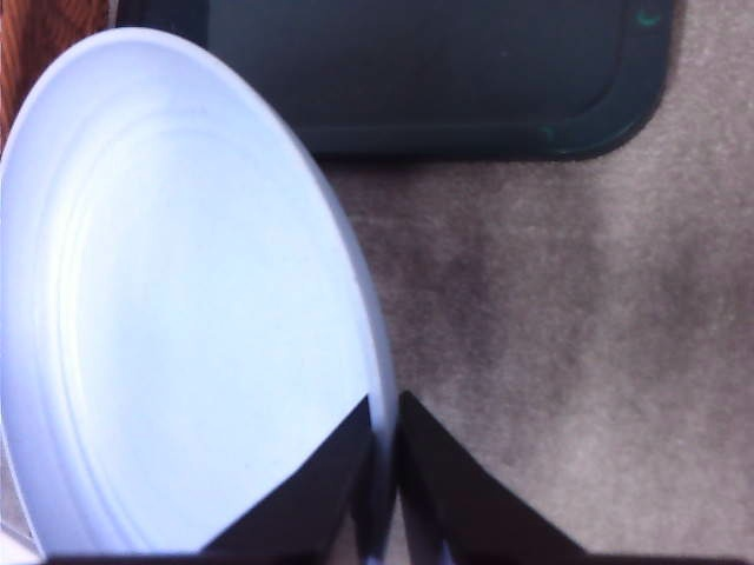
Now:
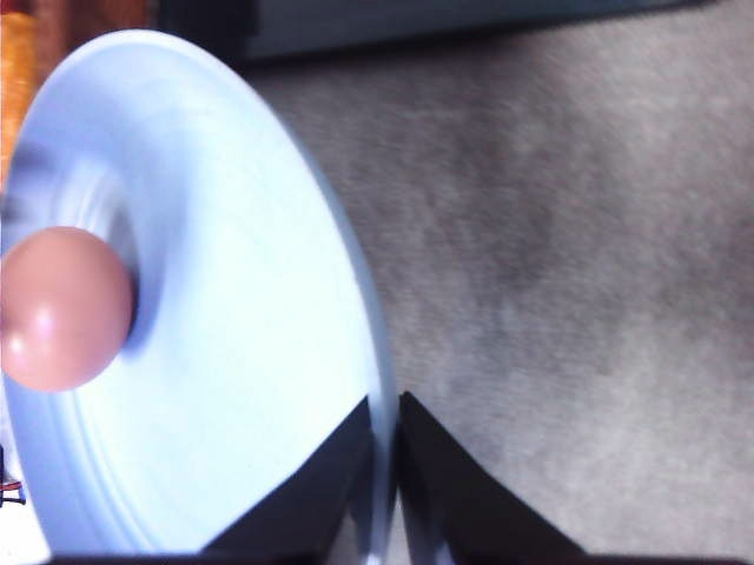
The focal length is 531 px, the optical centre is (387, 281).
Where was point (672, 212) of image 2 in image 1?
[563, 323]
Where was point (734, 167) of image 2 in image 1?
[610, 291]
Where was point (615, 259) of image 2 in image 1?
[518, 360]
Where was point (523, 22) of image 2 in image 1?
[444, 154]
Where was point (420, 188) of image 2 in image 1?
hidden
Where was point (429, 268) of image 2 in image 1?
hidden
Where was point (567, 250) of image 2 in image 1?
[478, 349]
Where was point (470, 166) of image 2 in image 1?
[397, 268]
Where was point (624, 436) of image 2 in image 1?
hidden
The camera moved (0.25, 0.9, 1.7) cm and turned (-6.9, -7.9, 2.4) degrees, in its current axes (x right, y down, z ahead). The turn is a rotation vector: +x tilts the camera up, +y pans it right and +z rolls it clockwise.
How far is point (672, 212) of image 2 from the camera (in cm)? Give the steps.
Same point in image 1: (563, 323)
Lens distortion: small
Corrected for the turn = (563, 323) rotated by (6.9, 7.9, -2.4) degrees = (649, 250)
Shift in y = 250 − 212 = 38 px
Pixels from centre = 250 − 281 = -31 px
Depth = (focal length × move down − pixels from centre × move ahead) ÷ shift = (531 × 0.9 − (-31) × 1.7) ÷ 38 = (477.9 − (-52.7)) ÷ 38 = 530.6 ÷ 38 = 14.0 cm
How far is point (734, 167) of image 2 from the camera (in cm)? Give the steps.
Same point in image 1: (610, 291)
Lens distortion: small
Corrected for the turn = (610, 291) rotated by (6.9, 7.9, -2.4) degrees = (703, 213)
Shift in y = 213 − 167 = 46 px
Pixels from centre = 213 − 281 = -68 px
Depth = (focal length × move down − pixels from centre × move ahead) ÷ shift = (531 × 0.9 − (-68) × 1.7) ÷ 46 = (477.9 − (-115.6)) ÷ 46 = 593.5 ÷ 46 = 12.9 cm
